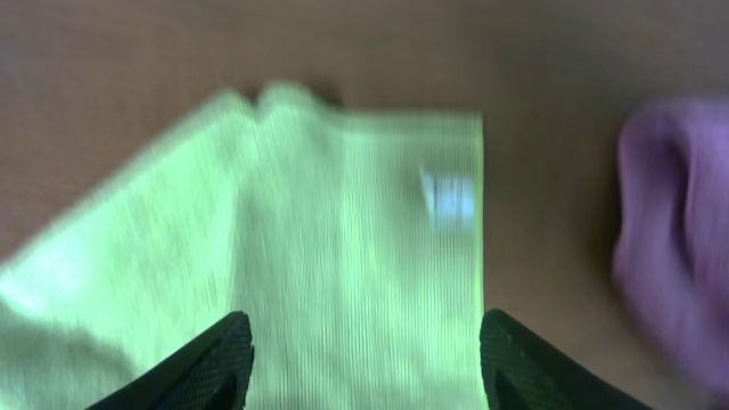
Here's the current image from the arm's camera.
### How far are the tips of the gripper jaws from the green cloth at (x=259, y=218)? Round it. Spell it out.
thirteen centimetres

